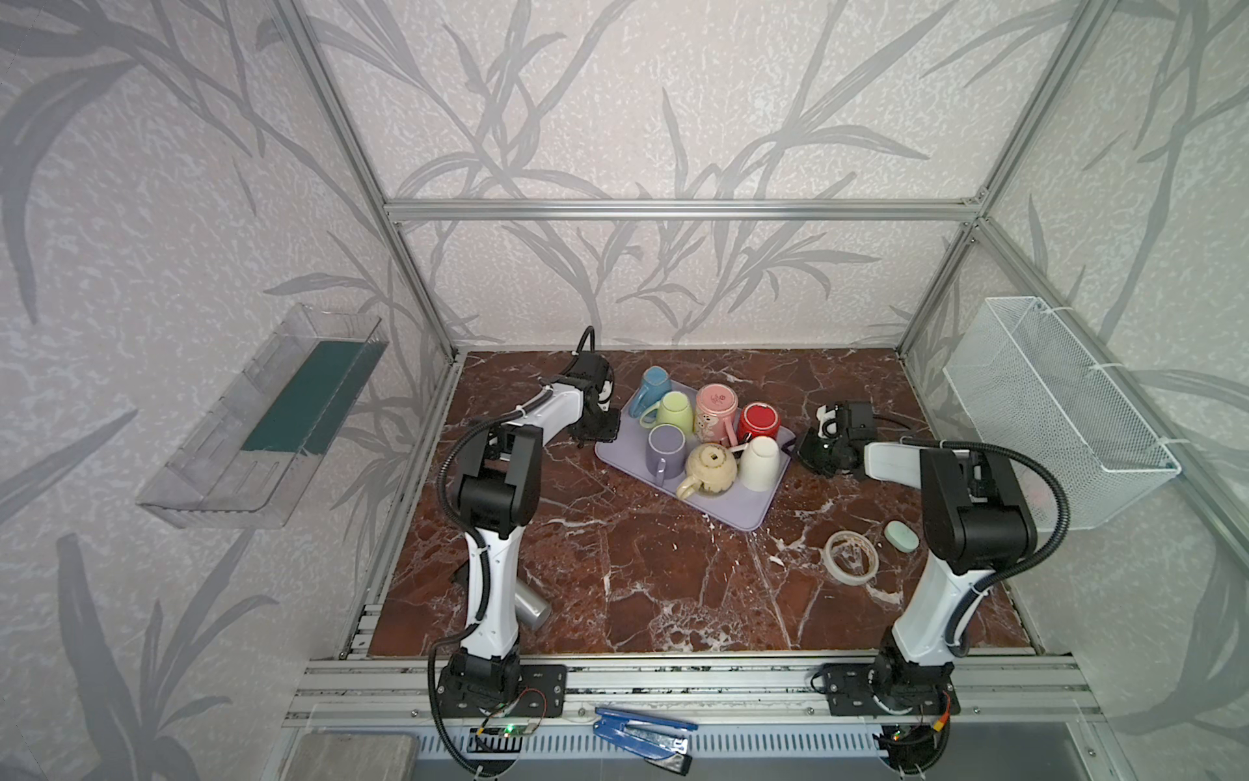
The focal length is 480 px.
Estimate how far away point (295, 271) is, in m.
0.762
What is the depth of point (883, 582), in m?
0.871
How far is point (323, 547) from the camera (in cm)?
82.3
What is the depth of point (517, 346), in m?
1.278
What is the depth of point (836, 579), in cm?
86.4
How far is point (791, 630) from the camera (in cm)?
81.4
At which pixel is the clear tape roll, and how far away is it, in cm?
(850, 558), 89.6 cm
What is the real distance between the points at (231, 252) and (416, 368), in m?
0.509
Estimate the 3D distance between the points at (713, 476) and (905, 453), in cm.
36.2
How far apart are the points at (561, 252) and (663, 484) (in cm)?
55.5
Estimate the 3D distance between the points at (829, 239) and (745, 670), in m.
0.869
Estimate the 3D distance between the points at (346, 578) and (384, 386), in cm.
37.7
